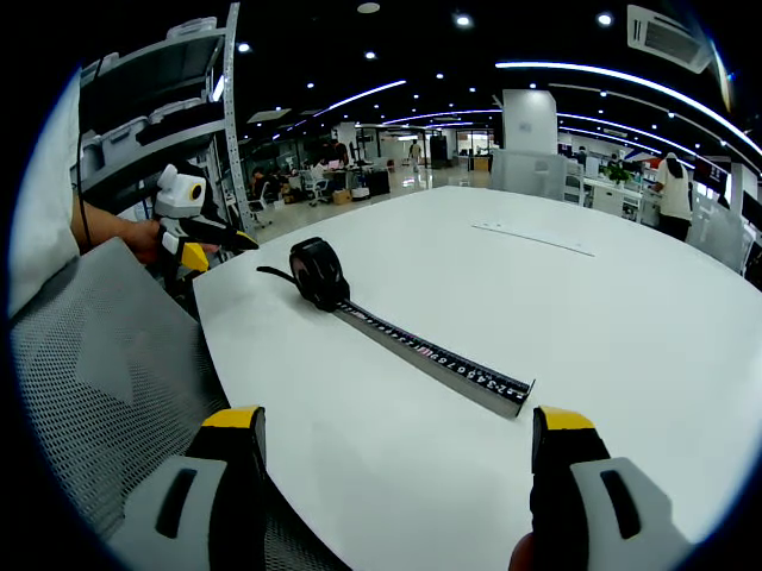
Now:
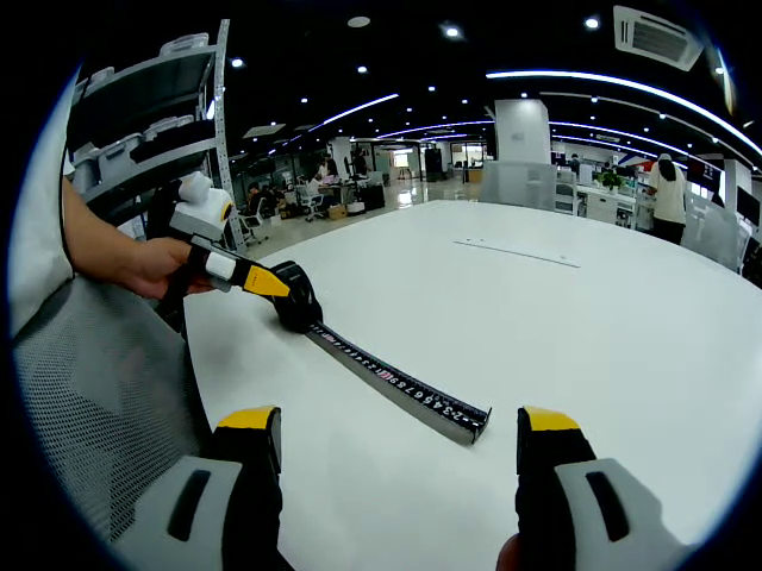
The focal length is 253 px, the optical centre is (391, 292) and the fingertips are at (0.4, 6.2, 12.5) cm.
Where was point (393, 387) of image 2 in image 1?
[434, 362]
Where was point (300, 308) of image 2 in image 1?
[327, 286]
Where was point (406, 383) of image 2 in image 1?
[447, 359]
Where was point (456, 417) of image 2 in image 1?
[501, 390]
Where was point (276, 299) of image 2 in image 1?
[301, 277]
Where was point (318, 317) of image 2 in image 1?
[345, 295]
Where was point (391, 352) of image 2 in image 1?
[424, 329]
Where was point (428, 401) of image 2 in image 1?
[470, 376]
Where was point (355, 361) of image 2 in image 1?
[390, 338]
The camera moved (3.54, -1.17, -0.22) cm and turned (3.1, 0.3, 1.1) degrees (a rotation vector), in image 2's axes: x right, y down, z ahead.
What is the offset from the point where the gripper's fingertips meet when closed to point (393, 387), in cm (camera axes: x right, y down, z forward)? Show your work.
Same point in image 1: (434, 362)
Lens distortion: small
Corrected for the turn = (434, 362) rotated by (-3.1, -0.3, -1.1) degrees = (435, 376)
Shift in x = 435 − 393 = 42 px
Pixels from centre = 435 − 391 = 44 px
Depth = (focal length × move right − pixels from centre × move ahead) ÷ shift = (253 × 3.54 − 44 × (-0.22)) ÷ 42 = (895.62 − (-9.68)) ÷ 42 = 905.3 ÷ 42 = 21.6 cm
Right of the camera ≈ 0.2 cm
Down from the camera ≈ 8.5 cm
From the fingertips = (right, down, depth) − fingertips = (0.2, 8.5, 21.6) − (0.4, 6.2, 12.5) = (-0.2, 2.3, 9.1) cm
Between the fingers? no
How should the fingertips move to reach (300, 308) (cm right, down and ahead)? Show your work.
Same point in image 1: (327, 286)
Lens distortion: too large to triangulate
Depth by eye ≈ 31.0 cm
Right of the camera ≈ -11.6 cm
Down from the camera ≈ 2.1 cm
From the fingertips = (right, down, depth) − fingertips = (-11.6, 2.1, 31.0) − (0.4, 6.2, 12.5) = (-12.0, -4.1, 18.5) cm
Between the fingers? no
